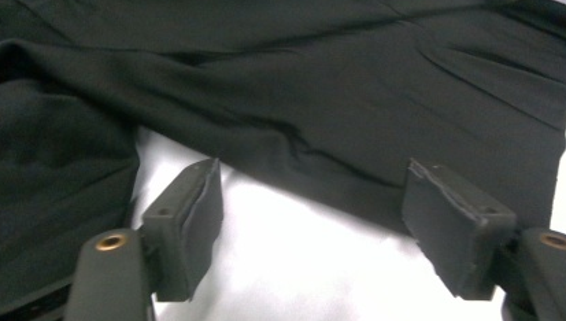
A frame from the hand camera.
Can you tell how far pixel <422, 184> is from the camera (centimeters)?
8.1 centimeters
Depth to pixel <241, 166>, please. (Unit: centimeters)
9.7 centimeters
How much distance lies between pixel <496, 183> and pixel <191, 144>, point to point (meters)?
0.124 meters
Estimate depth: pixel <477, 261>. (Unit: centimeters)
6.8 centimeters
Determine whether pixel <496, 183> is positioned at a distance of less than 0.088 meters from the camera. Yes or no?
no
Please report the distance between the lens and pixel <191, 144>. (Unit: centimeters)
10.0 centimeters
